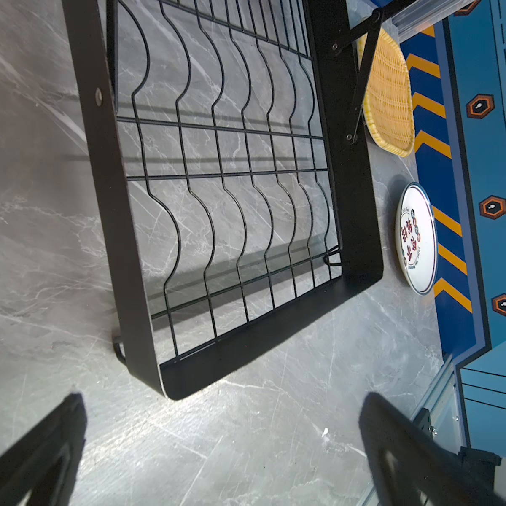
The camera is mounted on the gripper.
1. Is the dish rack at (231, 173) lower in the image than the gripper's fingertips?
No
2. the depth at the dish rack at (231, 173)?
27.2 cm
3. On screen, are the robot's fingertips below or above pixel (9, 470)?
Above
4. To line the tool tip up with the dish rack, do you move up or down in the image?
Up
